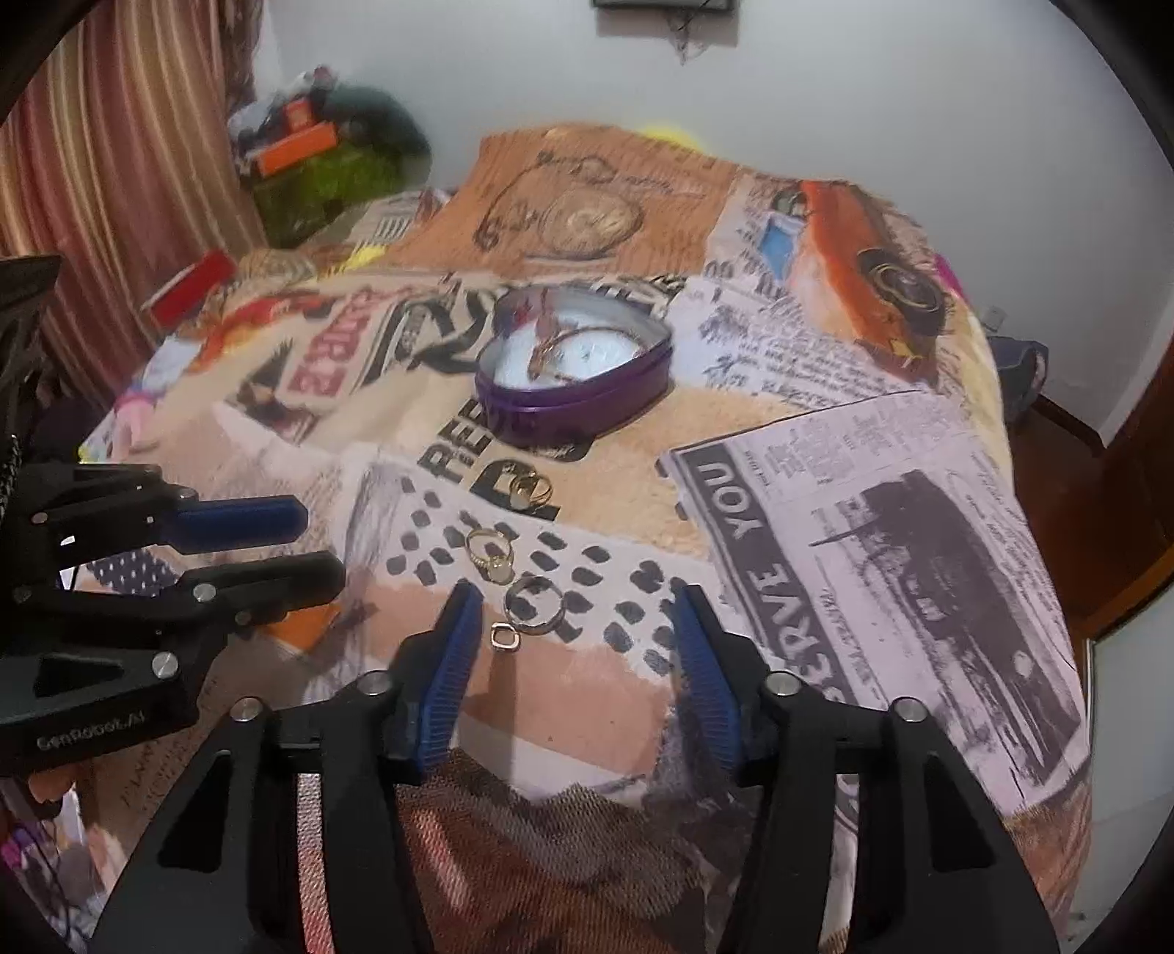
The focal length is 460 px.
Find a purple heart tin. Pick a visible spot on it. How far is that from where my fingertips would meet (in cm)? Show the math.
Where the fingertips would meet: at (576, 610), depth ~ 12.9 cm
Purple heart tin: at (548, 412), depth ~ 19.6 cm
Ahead = object depth - fingertip depth = 19.6 - 12.9 = 6.7 cm
Right of the fingertips ~ -1.1 cm
Down from the fingertips ~ -6.8 cm
Distance = sqrt(ahead**2 + right**2 + down**2) = sqrt(6.7**2 + (-1.1)**2 + (-6.8)**2) = 9.6 cm
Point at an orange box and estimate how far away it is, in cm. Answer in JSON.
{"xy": [303, 144], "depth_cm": 95.3}
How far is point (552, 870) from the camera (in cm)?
8.6
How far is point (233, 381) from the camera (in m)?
0.255
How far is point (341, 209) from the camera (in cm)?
104.0
